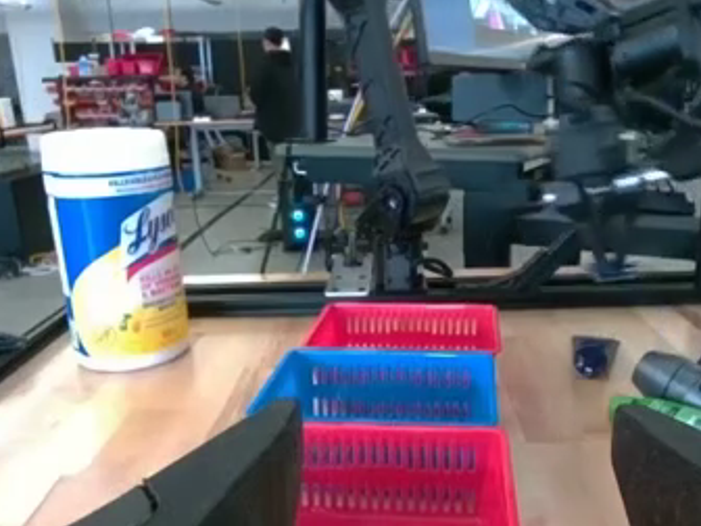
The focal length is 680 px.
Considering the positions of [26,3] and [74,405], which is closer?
[74,405]

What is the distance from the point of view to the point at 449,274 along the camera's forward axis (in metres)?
0.73

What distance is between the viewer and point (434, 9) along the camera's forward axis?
77.8cm

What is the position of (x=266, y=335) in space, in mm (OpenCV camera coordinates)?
(-82, 71, 668)

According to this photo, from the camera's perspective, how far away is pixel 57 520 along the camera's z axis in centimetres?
40.4

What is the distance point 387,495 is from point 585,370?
0.24 metres

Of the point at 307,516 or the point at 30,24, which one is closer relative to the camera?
the point at 307,516

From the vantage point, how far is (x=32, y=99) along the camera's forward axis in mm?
4294

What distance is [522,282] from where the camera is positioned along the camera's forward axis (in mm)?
718

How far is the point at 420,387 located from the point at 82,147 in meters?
0.34

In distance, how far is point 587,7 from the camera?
0.54 m

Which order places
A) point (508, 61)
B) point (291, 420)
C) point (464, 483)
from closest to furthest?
point (291, 420), point (464, 483), point (508, 61)

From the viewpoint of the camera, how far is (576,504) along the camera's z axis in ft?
1.22

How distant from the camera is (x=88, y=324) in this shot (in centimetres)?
60.3

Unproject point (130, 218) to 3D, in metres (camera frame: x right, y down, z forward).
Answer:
(-0.185, -0.037, 0.589)

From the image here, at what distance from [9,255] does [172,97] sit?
134.5cm

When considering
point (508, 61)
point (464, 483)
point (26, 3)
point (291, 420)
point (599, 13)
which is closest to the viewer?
point (291, 420)

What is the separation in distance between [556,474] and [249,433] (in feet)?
1.17

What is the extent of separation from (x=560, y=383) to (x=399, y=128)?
0.957ft

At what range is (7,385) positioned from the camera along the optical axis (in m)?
0.59

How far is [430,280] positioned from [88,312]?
0.34 metres

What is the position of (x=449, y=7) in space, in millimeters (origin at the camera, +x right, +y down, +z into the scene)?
(114, -289, 779)
